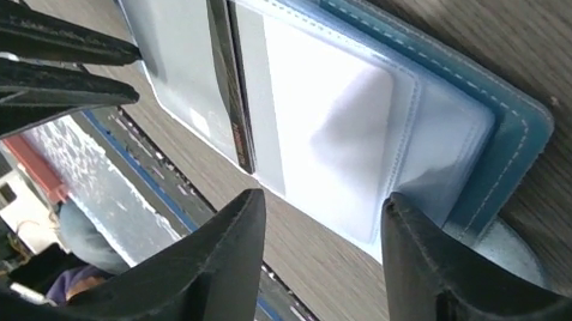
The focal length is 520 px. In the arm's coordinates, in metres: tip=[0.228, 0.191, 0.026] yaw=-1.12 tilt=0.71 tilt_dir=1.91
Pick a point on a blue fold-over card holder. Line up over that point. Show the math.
Blue fold-over card holder: at (296, 14)
Going straight down, the gripper lands at: (342, 180)
Gap right in the picture ≈ -0.011 m
Gap up in the picture ≈ 0.054 m
Picture right, in the arm's axes = (cos(yaw), sin(yaw)) = (cos(-1.12), sin(-1.12)) = (0.436, -0.900)
Picture up, in the arm's axes = (-sin(yaw), cos(yaw)) = (0.900, 0.436)
Move = gap right × picture right + gap up × picture up = -0.011 × (0.436, -0.900) + 0.054 × (0.900, 0.436) = (0.044, 0.033) m
Goal = tip + move = (0.228, 0.191) + (0.044, 0.033) = (0.272, 0.224) m
Length of the move = √(0.044² + 0.033²) = 0.055 m
Lined up to begin with (within 0.02 m)? 0.055 ≥ 0.02, so no
